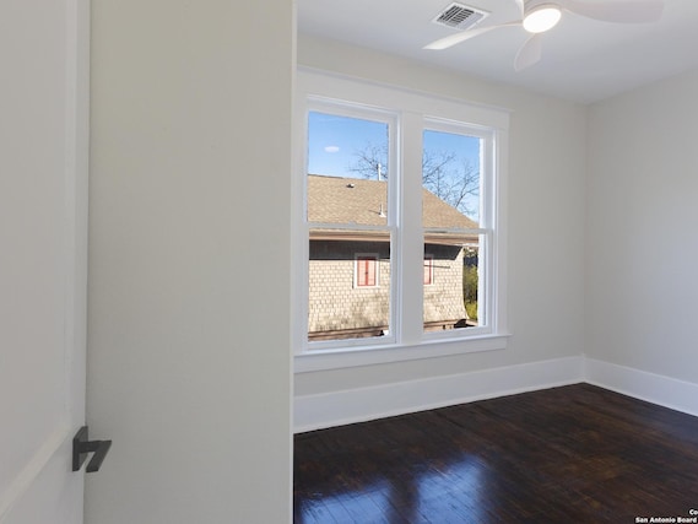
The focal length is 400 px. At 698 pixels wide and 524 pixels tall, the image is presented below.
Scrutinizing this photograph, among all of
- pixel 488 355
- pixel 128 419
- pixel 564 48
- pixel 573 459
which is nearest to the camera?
pixel 128 419

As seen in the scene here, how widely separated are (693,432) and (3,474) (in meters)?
3.96

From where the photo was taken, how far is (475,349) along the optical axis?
142 inches

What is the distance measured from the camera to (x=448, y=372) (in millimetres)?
3509

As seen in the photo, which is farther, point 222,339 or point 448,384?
point 448,384

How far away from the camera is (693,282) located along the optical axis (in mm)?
3347

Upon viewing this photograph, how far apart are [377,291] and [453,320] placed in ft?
2.77

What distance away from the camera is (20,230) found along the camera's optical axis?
0.64 metres

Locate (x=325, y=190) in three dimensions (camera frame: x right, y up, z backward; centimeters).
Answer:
(-18, 56, -315)

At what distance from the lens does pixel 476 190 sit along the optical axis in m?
3.76

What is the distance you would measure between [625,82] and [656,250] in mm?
1538

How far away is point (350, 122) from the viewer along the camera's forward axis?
3.22 meters

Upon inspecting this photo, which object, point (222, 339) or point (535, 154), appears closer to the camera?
point (222, 339)

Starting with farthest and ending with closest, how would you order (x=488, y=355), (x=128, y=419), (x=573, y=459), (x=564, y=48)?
1. (x=488, y=355)
2. (x=564, y=48)
3. (x=573, y=459)
4. (x=128, y=419)

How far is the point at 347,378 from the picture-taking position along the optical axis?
10.2 ft

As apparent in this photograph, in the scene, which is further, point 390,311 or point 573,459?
point 390,311

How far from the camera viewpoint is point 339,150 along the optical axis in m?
3.19

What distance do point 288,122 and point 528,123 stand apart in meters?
3.46

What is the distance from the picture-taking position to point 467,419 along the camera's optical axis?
125 inches

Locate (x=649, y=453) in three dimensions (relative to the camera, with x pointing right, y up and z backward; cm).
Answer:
(195, -125, -262)

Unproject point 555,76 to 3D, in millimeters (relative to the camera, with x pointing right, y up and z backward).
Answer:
(1800, 1618, -3515)

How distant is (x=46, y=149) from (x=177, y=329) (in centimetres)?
48

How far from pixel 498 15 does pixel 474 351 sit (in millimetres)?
2606
